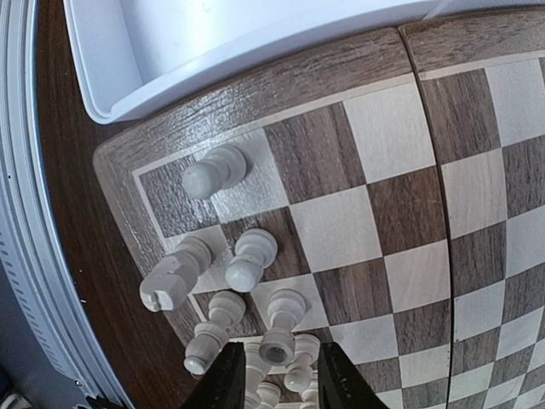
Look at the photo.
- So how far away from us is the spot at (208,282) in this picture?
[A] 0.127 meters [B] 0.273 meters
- A
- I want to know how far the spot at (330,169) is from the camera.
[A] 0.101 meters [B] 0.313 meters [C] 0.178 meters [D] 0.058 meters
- A
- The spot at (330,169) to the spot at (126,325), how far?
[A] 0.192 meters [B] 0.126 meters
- A
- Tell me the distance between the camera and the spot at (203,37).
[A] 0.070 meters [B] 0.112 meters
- B
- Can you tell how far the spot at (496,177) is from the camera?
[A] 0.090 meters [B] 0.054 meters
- A
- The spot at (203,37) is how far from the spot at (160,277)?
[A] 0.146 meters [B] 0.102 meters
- B
